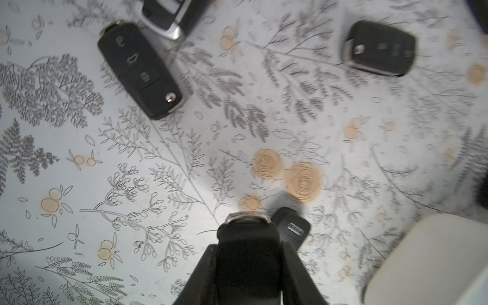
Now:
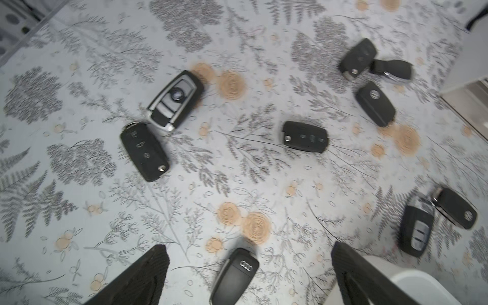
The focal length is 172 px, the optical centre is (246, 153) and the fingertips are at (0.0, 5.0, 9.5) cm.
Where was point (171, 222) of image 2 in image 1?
[191, 176]
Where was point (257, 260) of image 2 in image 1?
[308, 222]
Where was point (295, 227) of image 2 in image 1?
[353, 180]
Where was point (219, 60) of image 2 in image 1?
out of view
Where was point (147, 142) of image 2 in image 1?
[143, 56]
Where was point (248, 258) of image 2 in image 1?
[298, 219]
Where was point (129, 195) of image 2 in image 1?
[129, 141]
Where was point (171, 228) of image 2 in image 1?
[192, 184]
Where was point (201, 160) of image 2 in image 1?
[226, 89]
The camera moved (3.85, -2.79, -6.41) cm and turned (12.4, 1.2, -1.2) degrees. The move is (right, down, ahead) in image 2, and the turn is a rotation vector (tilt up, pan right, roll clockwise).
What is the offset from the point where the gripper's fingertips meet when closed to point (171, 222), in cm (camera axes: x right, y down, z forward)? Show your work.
Match in image 1: (191, 176)
Lens distortion: small, but non-square pixels can throw off triangulation
Depth by eye: about 21.0 cm
Right of the camera: about -9.3 cm
Down from the camera: about 7.9 cm
From the fingertips = (right, down, depth) - fingertips = (-9.3, 7.9, 21.0) - (0.0, 5.0, 9.5) = (-9.3, 2.9, 11.5) cm
If I closed now, would that point be between the fingertips? no
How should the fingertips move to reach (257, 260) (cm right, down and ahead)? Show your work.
Match in image 1: (308, 222)
Lens distortion: small
Corrected for the turn = (308, 222) rotated by (-12.4, -1.2, 1.2) degrees = (309, 271)
Parallax in x = 309 - 257 = 52 px
Pixels from centre = 309 - 246 = 63 px
Depth = (focal length * move right - pixels from centre * move ahead) / parallax = (172 * 3.85 - 63 * (-6.41)) / 52 = (662.2 - (-403.83)) / 52 = 1066.03 / 52 = 20.5 cm
Right of the camera: about 1.2 cm
Down from the camera: about 12.0 cm
From the fingertips = (right, down, depth) - fingertips = (1.2, 12.0, 20.5) - (0.0, 5.0, 9.5) = (1.2, 7.0, 11.0) cm
If I closed now, would that point be between the fingertips? no
